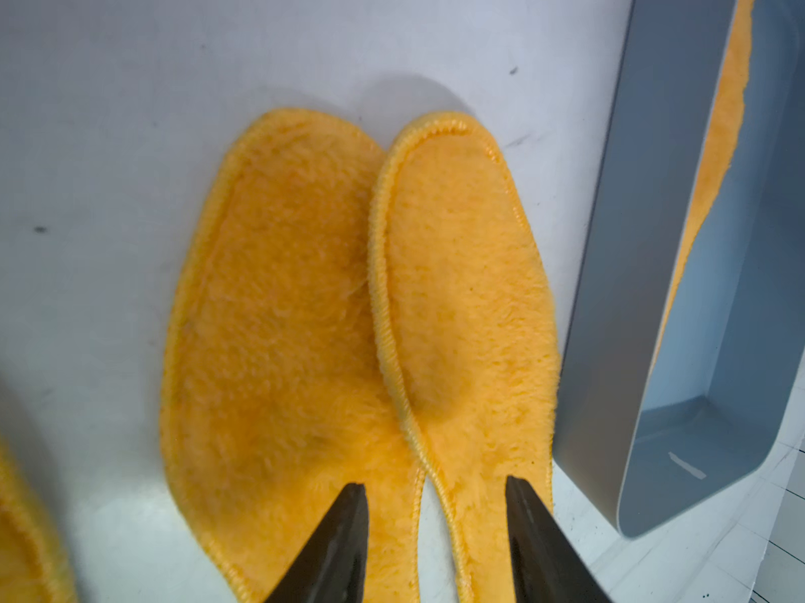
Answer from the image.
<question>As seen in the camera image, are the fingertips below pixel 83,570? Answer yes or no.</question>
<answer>No.</answer>
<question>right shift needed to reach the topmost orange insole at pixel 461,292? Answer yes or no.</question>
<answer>Yes.</answer>
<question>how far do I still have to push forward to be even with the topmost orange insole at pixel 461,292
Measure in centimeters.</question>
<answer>3.9cm.</answer>
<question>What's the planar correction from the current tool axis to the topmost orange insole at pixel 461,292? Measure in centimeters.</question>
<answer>1.2cm right / 4.0cm up.</answer>
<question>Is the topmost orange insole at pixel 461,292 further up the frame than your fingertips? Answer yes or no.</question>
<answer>Yes.</answer>
